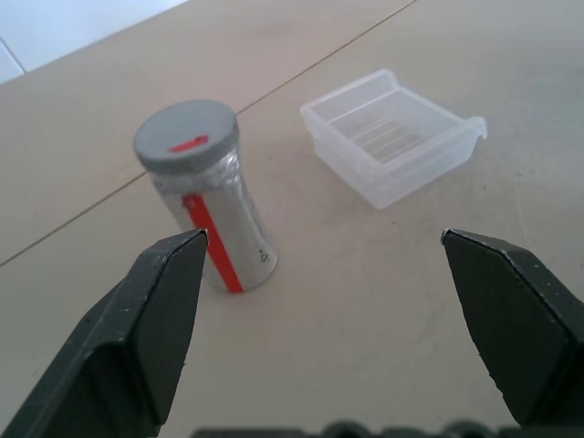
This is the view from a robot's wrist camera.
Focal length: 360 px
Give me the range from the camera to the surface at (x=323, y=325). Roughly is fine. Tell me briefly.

21 centimeters or so.

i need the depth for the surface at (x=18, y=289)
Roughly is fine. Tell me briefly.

Somewhere near 26 centimeters.

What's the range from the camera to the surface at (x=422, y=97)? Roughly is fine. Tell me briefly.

Roughly 34 centimeters from the viewpoint.

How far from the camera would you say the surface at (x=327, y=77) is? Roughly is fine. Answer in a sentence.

The surface at (x=327, y=77) sits about 40 centimeters away.

